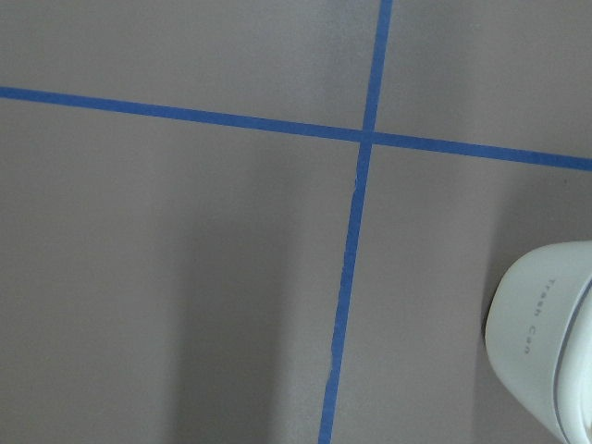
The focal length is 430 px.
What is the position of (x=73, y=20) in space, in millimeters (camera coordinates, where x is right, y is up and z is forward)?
(-199, 178, 380)

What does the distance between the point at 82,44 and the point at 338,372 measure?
361mm

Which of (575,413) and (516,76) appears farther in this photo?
(516,76)

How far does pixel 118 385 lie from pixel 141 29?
31.1cm

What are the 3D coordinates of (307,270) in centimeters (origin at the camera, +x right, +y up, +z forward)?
(0.9, -4.2, 36.0)

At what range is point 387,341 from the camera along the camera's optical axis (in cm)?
35.4

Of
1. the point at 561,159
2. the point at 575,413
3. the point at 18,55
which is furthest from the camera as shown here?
the point at 18,55

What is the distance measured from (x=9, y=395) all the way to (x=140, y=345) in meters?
0.13

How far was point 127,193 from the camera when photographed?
372 millimetres

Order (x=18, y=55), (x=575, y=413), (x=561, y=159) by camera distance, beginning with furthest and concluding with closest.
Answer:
(x=18, y=55) → (x=561, y=159) → (x=575, y=413)

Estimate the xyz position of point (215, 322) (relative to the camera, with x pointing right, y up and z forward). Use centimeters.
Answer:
(-7.0, -8.7, 36.4)

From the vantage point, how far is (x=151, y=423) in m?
0.36

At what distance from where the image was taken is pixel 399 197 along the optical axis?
357mm

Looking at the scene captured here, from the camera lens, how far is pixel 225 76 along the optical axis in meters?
0.37

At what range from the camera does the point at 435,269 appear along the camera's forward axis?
353mm

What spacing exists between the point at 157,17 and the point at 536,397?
1.326 ft

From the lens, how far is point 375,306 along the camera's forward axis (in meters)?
0.36

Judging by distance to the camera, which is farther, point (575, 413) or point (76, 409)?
point (76, 409)

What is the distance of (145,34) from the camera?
37.5 cm

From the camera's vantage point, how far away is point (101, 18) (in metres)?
0.38

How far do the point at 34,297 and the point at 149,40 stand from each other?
0.25 meters

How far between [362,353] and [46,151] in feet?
1.07

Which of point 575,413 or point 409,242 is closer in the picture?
point 575,413
